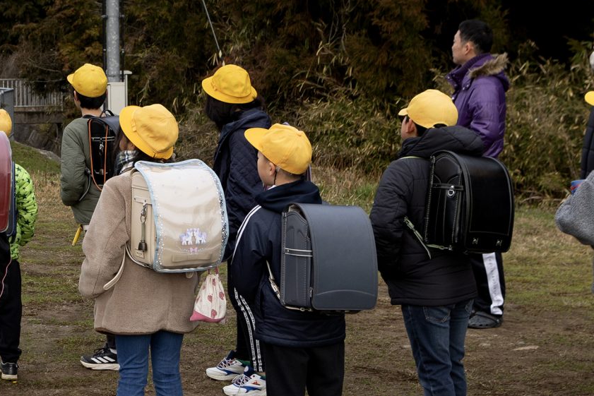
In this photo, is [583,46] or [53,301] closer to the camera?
[53,301]

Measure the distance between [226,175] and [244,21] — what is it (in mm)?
12660

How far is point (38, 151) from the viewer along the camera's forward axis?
2349 cm

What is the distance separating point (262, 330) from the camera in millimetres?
4589

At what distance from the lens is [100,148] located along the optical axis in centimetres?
643

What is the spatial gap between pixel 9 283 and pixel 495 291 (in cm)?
352

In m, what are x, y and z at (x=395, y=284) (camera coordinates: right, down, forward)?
(0.41, 0.36, 4.93)

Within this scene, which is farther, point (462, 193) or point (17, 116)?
point (17, 116)

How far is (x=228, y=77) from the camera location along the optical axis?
5815 millimetres

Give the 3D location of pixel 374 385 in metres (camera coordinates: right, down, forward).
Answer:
(0.43, 1.05, 6.50)

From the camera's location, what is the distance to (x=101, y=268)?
4541 mm

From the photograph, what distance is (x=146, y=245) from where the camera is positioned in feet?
14.8

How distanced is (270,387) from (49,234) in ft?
25.4

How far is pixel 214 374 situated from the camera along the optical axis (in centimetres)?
651

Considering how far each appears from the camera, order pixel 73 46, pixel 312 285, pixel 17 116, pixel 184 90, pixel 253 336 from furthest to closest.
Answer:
pixel 17 116
pixel 73 46
pixel 184 90
pixel 253 336
pixel 312 285

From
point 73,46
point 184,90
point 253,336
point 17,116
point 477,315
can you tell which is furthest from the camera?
point 17,116

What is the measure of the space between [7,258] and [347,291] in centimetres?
140

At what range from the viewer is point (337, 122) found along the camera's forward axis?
16232 millimetres

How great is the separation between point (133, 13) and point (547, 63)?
27.1ft

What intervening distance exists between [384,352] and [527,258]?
4.17m

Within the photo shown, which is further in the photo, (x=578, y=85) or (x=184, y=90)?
(x=184, y=90)

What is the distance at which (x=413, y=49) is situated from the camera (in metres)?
16.2

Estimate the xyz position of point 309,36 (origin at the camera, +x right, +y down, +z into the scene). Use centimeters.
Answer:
(16, -238, 1718)
